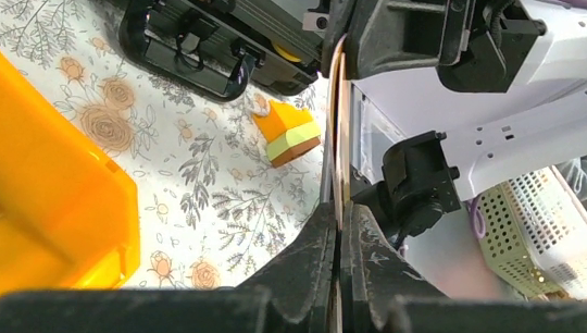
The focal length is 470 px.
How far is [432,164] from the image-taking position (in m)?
0.46

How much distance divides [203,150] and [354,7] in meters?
0.32

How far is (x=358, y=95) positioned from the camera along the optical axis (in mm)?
781

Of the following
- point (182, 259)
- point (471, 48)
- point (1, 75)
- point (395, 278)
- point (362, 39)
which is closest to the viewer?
point (395, 278)

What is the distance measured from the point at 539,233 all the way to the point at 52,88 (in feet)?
2.39

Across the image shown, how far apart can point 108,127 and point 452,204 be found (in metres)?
0.32

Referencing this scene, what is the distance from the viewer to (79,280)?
267 millimetres

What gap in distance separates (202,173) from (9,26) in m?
0.18

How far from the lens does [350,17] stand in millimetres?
149

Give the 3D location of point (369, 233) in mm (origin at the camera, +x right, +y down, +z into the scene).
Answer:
(18, 16, 111)

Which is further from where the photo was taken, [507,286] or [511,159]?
[507,286]

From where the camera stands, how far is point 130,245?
0.961ft

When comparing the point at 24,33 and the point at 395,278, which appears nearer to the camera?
the point at 395,278

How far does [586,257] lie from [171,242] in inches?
25.89

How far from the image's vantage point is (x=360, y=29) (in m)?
0.14

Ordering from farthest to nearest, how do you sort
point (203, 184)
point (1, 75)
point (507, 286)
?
point (507, 286)
point (203, 184)
point (1, 75)

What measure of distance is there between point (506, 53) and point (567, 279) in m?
0.61

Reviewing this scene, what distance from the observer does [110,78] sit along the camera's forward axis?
414 millimetres

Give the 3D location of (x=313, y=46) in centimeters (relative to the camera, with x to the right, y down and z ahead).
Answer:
(2.4, -13.7, 53.0)

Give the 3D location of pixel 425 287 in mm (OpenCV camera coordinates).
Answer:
(23, 21, 80)

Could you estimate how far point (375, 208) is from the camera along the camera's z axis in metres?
0.51

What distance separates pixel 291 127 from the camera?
521mm

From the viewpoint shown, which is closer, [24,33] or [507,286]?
[24,33]
